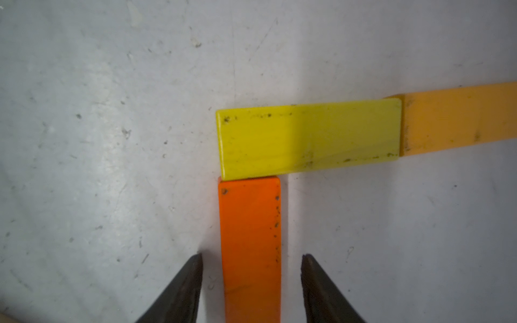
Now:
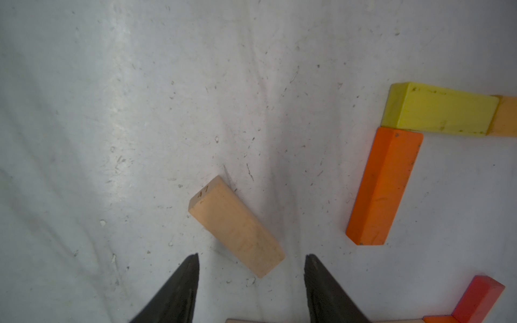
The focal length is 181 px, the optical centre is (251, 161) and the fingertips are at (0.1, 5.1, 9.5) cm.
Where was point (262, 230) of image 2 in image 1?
out of view
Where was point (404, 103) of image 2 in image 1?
[221, 143]
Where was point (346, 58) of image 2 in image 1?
[122, 95]
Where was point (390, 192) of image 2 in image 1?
[253, 274]
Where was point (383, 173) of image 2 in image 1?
[228, 251]
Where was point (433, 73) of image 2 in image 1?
[288, 83]
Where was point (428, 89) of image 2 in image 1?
[253, 114]
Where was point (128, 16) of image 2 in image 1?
out of view
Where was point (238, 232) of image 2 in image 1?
out of view
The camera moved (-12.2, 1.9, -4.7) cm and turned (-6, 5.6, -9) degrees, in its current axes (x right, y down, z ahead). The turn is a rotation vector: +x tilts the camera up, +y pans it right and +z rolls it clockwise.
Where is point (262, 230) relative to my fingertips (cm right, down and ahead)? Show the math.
In image 1: out of view, so can't triangulate
Depth ≈ 12.4 cm
Right of the camera ≈ 0.7 cm
Down from the camera ≈ 4.4 cm
From the fingertips = (right, down, depth) - fingertips = (0.7, 4.4, 12.4) - (0.1, 5.1, 9.5) = (0.6, -0.7, 2.9) cm
If I closed now, would that point be between the fingertips? no
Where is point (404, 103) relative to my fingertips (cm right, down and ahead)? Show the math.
In image 1: (221, 143)
Lens distortion: small
With the camera's turn undone = (221, 143) rotated by (6, -5.6, 9) degrees = (207, 117)
Shift in x = 207 - 404 = -197 px
Pixels from centre = 207 - 251 = -44 px
Depth = (focal length * move right - pixels from centre * move ahead) / shift = (181 * (-12.2) - (-44) * (-4.7)) / (-197) = (-2208.2 - 206.8) / (-197) = -2415 / (-197) = 12.3 cm
Right of the camera ≈ 10.4 cm
Down from the camera ≈ -3.7 cm
From the fingertips = (right, down, depth) - fingertips = (10.4, -3.7, 12.3) - (0.1, 5.1, 9.5) = (10.3, -8.8, 2.8) cm
If I closed now, would that point be between the fingertips? no
